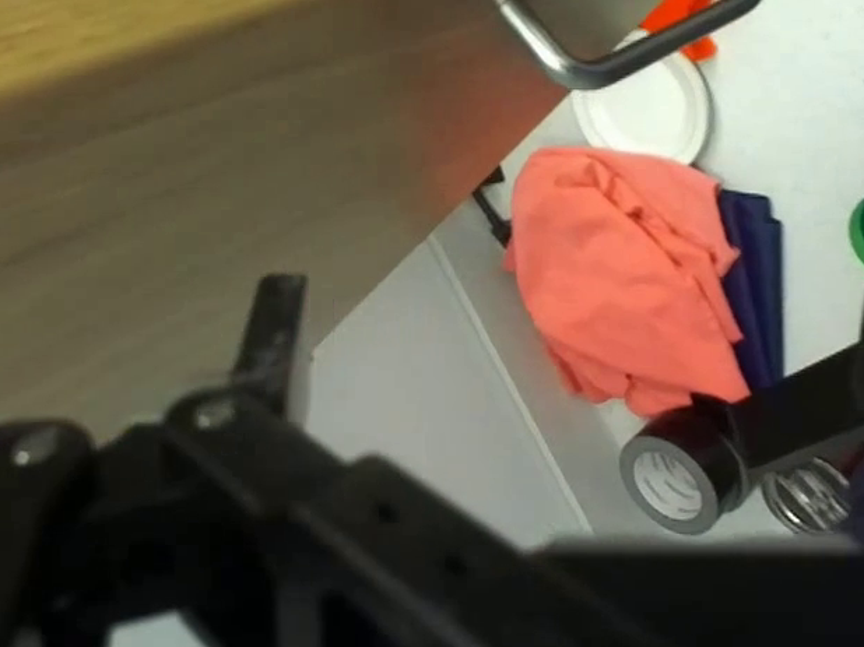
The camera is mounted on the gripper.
[request] I'm curious how wide the pink cloth is. (Unit: centimetres) Return JSON.
[reply] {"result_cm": 22.1}
[request] Tell me how far into the scene the metal handle at (579, 73) sits, measured from the camera. (Unit: centimetres) Return JSON.
[reply] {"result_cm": 26.2}
